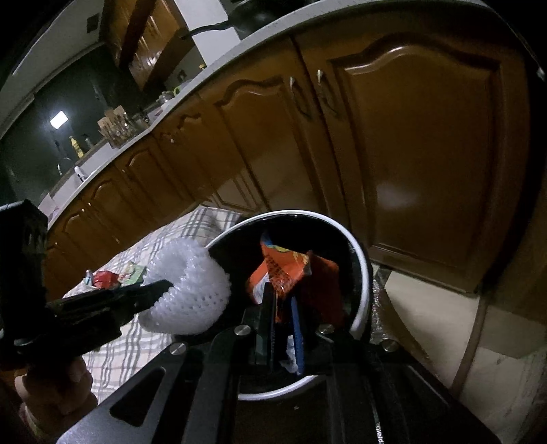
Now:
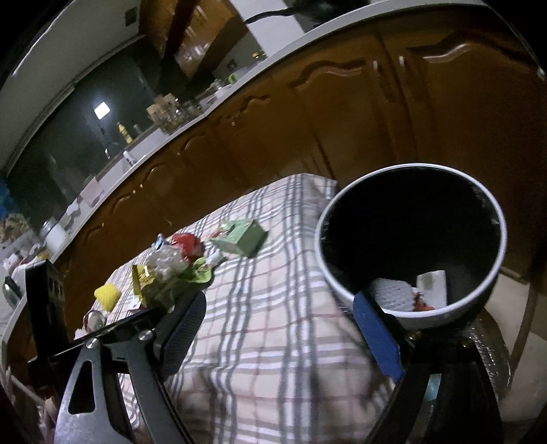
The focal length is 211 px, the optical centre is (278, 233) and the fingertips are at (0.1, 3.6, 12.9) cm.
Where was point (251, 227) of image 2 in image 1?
[141, 276]
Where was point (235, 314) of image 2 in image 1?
[130, 351]
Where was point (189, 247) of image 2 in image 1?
[107, 285]
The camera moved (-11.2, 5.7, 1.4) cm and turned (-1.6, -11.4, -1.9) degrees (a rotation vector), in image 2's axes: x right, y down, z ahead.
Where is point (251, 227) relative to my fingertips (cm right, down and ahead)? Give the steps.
Match in image 1: (141, 276)
Lens distortion: too large to triangulate
Depth ≈ 29.1 cm
Right of the camera = (x − centre x) × depth ÷ focal length = (251 − 278) × 29.1 ÷ 211 = -3.7 cm
Down from the camera = (y − centre y) × depth ÷ focal length = (227 − 233) × 29.1 ÷ 211 = -0.8 cm
From the fingertips = (right, down, depth) − fingertips = (-3.7, -0.8, 29.1) − (0.1, 3.6, 12.9) = (-3.8, -4.4, 16.2) cm
Between the fingers? no
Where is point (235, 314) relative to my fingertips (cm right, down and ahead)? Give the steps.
Match in image 1: (130, 351)
Lens distortion: too large to triangulate
Depth ≈ 22.3 cm
Right of the camera ≈ -4.9 cm
Down from the camera ≈ 9.1 cm
From the fingertips = (right, down, depth) − fingertips = (-4.9, 9.1, 22.3) − (0.1, 3.6, 12.9) = (-5.0, 5.5, 9.4) cm
Between the fingers? no
